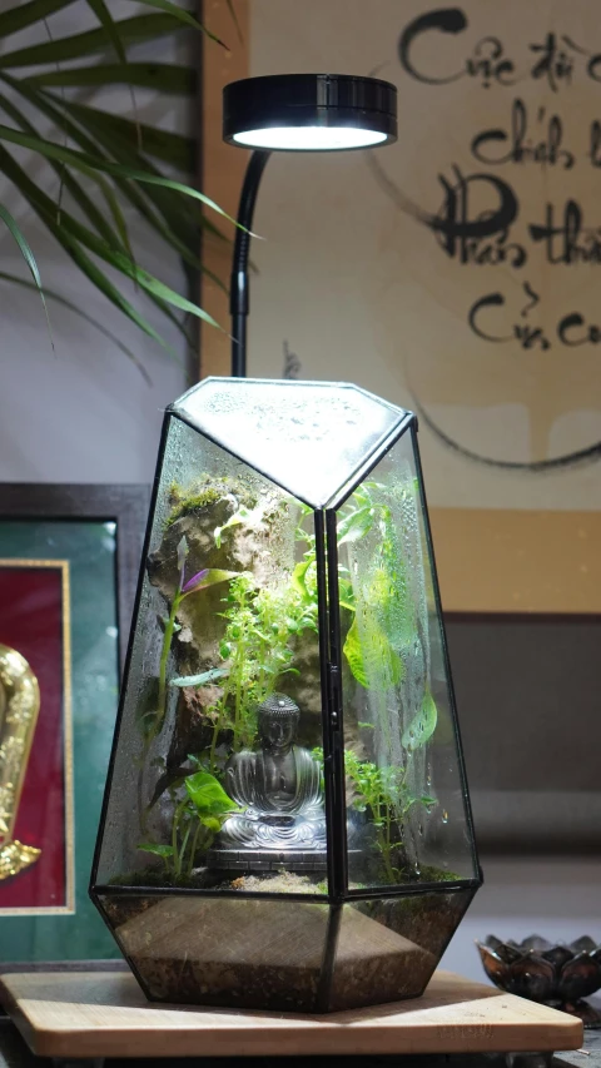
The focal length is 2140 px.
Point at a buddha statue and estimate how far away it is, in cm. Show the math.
Location: (273, 800)
Opposite edges: (267, 870), (282, 695)
Apparent size = sqrt((282 - 267)^2 + (870 - 695)^2) = 176 px
True size ≈ 7.4 cm
Depth = focal length * true size / apparent size = 2140 * 7.4 / 176 = 90.0 cm
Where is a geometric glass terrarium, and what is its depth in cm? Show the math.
Location: (287, 714)
Opposite edges: (282, 1009), (292, 383)
Apparent size = sqrt((292 - 282)^2 + (1009 - 383)^2) = 626 px
True size ≈ 26.8 cm
Depth = focal length * true size / apparent size = 2140 * 26.8 / 626 = 91.6 cm
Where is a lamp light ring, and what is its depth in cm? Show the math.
Location: (309, 112)
Opposite edges: (223, 113), (396, 112)
Apparent size = sqrt((396 - 223)^2 + (113 - 112)^2) = 173 px
True size ≈ 7.8 cm
Depth = focal length * true size / apparent size = 2140 * 7.8 / 173 = 96.5 cm
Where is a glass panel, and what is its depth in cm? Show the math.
Location: (220, 689)
Opposite edges: (217, 884), (224, 452)
Apparent size = sqrt((224 - 217)^2 + (884 - 452)^2) = 432 px
True size ≈ 18.5 cm
Depth = focal length * true size / apparent size = 2140 * 18.5 / 432 = 91.6 cm
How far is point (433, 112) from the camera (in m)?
1.19
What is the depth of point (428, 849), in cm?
92.1
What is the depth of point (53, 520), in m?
1.12
